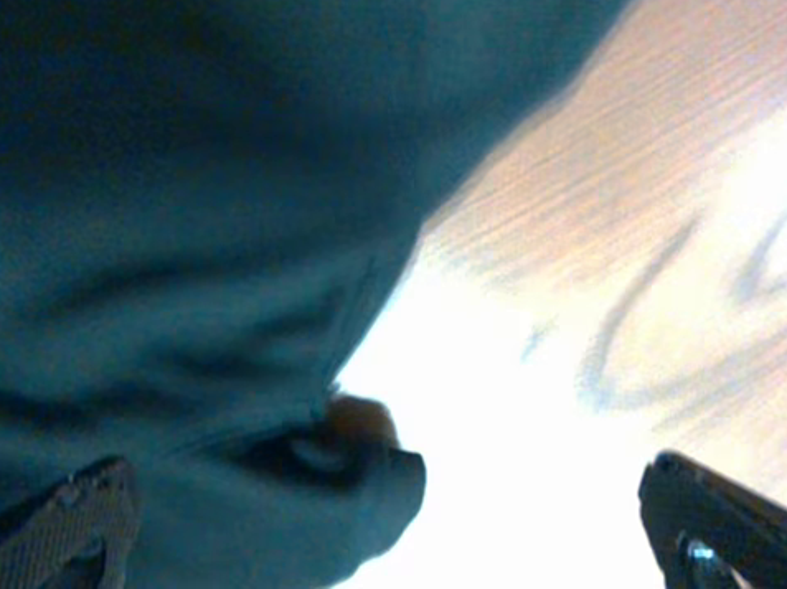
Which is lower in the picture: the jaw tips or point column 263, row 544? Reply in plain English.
In the picture, point column 263, row 544 appears lower than the jaw tips.

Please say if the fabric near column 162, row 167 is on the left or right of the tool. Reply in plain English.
In this image, the fabric near column 162, row 167 sits on the gripper's left.

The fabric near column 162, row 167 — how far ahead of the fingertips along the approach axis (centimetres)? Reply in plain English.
Looking down the gripper's axis, the fingertips are behind the fabric near column 162, row 167 by 10.9 centimetres.

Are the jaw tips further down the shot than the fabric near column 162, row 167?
Yes.

